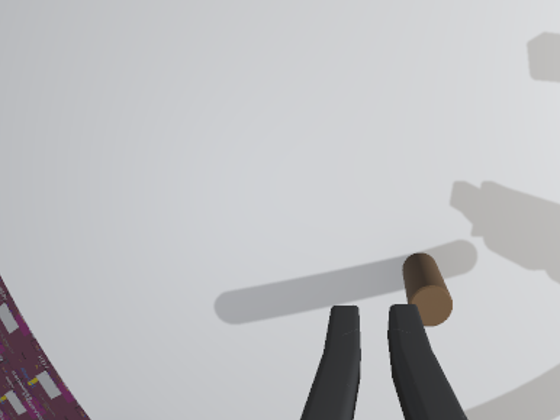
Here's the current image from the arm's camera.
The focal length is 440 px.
Question: What's the distance to the cylinder at pixel <427, 288> from the camera position?
1. 24.2 centimeters
2. 15.4 centimeters
Answer: 1. 24.2 centimeters

Question: What's the distance to the surface at <131, 393> from the camera position?
1. 68.8 centimeters
2. 40.1 centimeters
Answer: 2. 40.1 centimeters

Question: What's the distance to the surface at <544, 233> from the camera position?
1. 10.4 centimeters
2. 29.3 centimeters
3. 17.5 centimeters
4. 6.2 centimeters
Answer: 2. 29.3 centimeters

Question: What's the distance to the surface at <183, 110> from the camera position?
1. 34.0 centimeters
2. 21.6 centimeters
3. 13.6 centimeters
4. 53.7 centimeters
Answer: 1. 34.0 centimeters

Question: What's the distance to the surface at <122, 180> from the camera position?
1. 62.2 centimeters
2. 36.2 centimeters
3. 21.1 centimeters
Answer: 2. 36.2 centimeters

Question: What's the distance to the surface at <86, 322> from the camera position?
1. 79.1 centimeters
2. 39.8 centimeters
3. 157.1 centimeters
Answer: 2. 39.8 centimeters

Question: distance the surface at <122, 180> and the cylinder at pixel <427, 288>
1. 6.0 centimeters
2. 12.5 centimeters
3. 2.9 centimeters
4. 26.1 centimeters
Answer: 4. 26.1 centimeters

Question: Ranking the surface at <512, 103> and the surface at <2, 319> by distance from the camera, which comes out farther?
1. the surface at <512, 103>
2. the surface at <2, 319>
Answer: 2. the surface at <2, 319>

